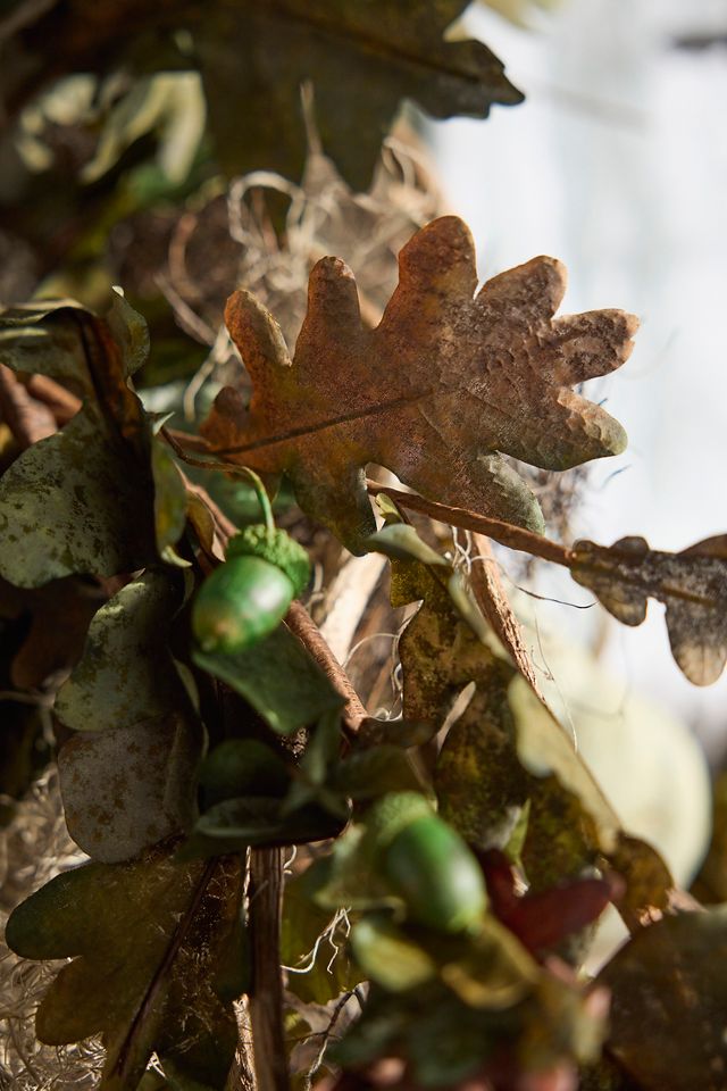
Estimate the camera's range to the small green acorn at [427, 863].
around 23.8 cm
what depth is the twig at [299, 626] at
around 29.8 cm
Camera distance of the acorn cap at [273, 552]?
around 27.3 cm
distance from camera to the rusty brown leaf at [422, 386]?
around 30.2 cm
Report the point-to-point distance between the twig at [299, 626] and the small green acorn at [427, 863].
around 7.2 cm
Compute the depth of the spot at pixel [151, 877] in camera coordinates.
around 29.6 cm
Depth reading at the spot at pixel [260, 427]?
around 32.0 cm
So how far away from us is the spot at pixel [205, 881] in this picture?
around 29.4 cm
